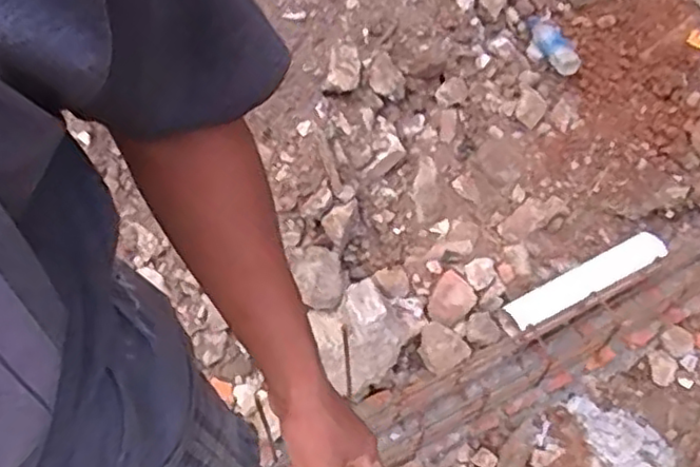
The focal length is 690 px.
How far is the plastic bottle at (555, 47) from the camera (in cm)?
165.3
